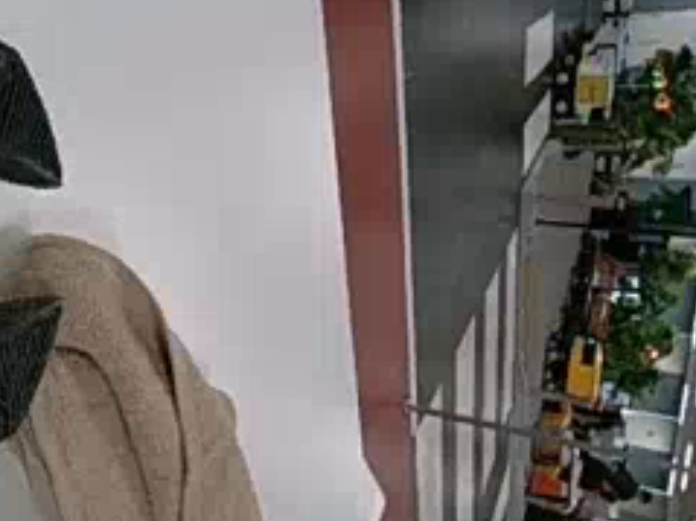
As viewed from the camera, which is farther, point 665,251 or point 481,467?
point 665,251

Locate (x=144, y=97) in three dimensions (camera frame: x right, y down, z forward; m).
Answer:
(-0.113, -0.091, 0.337)

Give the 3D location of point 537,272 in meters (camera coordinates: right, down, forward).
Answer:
(2.387, 0.142, 8.405)

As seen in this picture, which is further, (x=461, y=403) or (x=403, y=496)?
(x=461, y=403)

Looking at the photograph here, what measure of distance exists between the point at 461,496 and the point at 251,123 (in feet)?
18.338

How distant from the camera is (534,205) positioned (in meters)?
7.069

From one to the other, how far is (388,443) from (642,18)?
13.477 metres

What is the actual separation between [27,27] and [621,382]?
11458mm

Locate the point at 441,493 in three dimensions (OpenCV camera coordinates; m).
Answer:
(0.674, 1.733, 4.842)

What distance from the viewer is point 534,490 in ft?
28.338

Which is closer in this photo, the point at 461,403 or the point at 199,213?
the point at 199,213

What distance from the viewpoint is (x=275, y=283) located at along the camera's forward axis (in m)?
0.477

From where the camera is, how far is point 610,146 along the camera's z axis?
8.549 m

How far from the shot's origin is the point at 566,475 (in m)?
8.785

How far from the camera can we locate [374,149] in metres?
2.935

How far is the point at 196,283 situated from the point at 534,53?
7049 millimetres

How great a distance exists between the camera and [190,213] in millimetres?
382

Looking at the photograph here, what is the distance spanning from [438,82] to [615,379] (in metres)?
8.328

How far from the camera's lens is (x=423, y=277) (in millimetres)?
3859

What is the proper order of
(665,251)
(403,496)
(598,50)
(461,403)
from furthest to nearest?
(665,251) → (598,50) → (461,403) → (403,496)

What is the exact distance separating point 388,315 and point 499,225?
2891mm

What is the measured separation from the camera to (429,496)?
449.9 centimetres

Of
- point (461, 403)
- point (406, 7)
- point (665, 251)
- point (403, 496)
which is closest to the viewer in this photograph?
point (406, 7)
